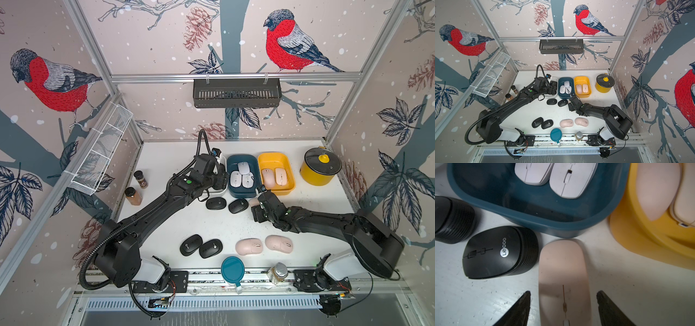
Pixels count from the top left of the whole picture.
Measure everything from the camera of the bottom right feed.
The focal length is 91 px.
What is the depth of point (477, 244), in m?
0.11
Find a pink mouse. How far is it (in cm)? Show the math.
Location: (561, 264)
Endpoints: (538, 285), (588, 282)
Span in the image = √((588 − 538)² + (285 − 282)²) = 50 px
Real span ≈ 5.5 cm
Depth = focal length × real span / span in the image = 91 × 5.5 / 50 = 10.0 cm
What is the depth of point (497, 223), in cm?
14.3
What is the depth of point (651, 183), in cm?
10.9
